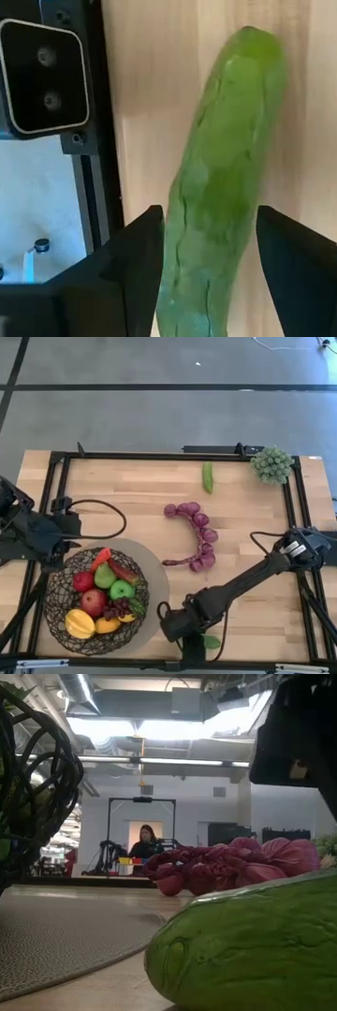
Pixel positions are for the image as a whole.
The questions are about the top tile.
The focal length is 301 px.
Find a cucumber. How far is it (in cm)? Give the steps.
Position in the image: (225, 169)
Opposite edges: (176, 174), (258, 193)
Apparent size = sqrt((258 - 176)^2 + (193 - 174)^2) = 84 px
Actual size: about 3.2 cm
Distance = focal length * actual size / apparent size = 301 * 3.2 / 84 = 11.5 cm
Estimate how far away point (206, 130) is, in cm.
10.6
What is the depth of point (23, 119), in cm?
11.7
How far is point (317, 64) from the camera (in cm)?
11.7
